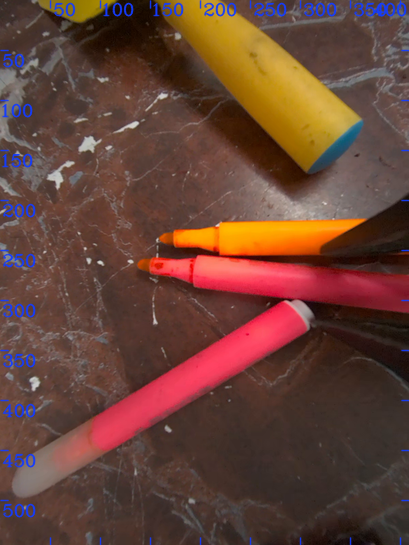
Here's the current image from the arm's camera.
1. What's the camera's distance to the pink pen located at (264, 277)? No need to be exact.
approximately 10cm
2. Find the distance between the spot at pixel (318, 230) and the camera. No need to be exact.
approximately 10cm
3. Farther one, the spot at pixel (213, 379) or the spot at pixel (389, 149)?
the spot at pixel (389, 149)
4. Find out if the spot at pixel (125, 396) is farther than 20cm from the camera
nope
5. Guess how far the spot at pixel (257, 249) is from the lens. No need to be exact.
approximately 10cm
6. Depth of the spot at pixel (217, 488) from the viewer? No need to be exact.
approximately 9cm
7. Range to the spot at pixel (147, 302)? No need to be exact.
approximately 11cm
